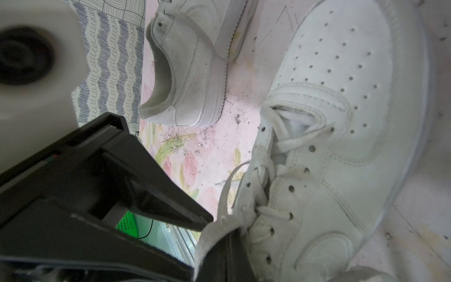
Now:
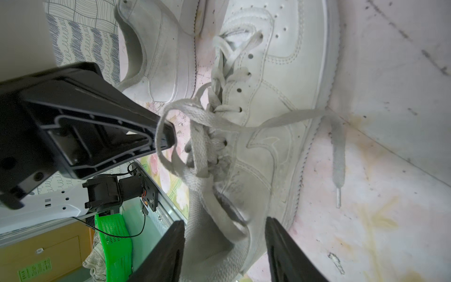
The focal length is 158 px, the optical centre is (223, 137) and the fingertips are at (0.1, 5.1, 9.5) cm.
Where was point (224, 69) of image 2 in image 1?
[273, 151]
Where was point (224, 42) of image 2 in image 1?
[277, 118]
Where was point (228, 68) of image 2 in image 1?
[279, 151]
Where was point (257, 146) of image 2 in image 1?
[306, 267]
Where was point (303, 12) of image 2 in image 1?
[395, 109]
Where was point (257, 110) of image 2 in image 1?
[311, 217]
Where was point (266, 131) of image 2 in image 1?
[320, 248]
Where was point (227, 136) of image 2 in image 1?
[272, 251]
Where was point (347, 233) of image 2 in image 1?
out of view
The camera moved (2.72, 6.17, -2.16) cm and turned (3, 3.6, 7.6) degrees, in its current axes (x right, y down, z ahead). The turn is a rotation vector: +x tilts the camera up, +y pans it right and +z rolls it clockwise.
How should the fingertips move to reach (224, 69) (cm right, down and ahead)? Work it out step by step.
Same point in image 1: (273, 151)
Lens distortion: small
With the camera's turn undone = (273, 151) rotated by (-3, -3.6, -7.6) degrees = (264, 153)
Disparity in y = 153 − 69 = 84 px
Pixels from centre = 153 − 137 = 16 px
Depth = (focal length × move down − pixels from centre × move ahead) ÷ disparity = (158 × 6.17 − 16 × (-2.16)) ÷ 84 = (974.86 − (-34.56)) ÷ 84 = 1009.42 ÷ 84 = 12.0 cm
Right of the camera ≈ 0.1 cm
Down from the camera ≈ -4.9 cm
From the fingertips = (right, down, depth) − fingertips = (0.1, -4.9, 12.0) − (0.1, 5.1, 9.5) = (0.0, -10.0, 2.5) cm
Between the fingers? no
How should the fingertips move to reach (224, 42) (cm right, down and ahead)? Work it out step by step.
Same point in image 1: (277, 118)
Lens distortion: small
With the camera's turn undone = (277, 118) rotated by (-3, -3.6, -7.6) degrees = (264, 120)
Disparity in y = 120 − 42 = 78 px
Pixels from centre = 120 − 137 = -17 px
Depth = (focal length × move down − pixels from centre × move ahead) ÷ disparity = (158 × 6.17 − (-17) × (-2.16)) ÷ 78 = (974.86 − 36.72) ÷ 78 = 938.14 ÷ 78 = 12.0 cm
Right of the camera ≈ 0.1 cm
Down from the camera ≈ -6.7 cm
From the fingertips = (right, down, depth) − fingertips = (0.1, -6.7, 12.0) − (0.1, 5.1, 9.5) = (0.0, -11.8, 2.5) cm
Between the fingers? no
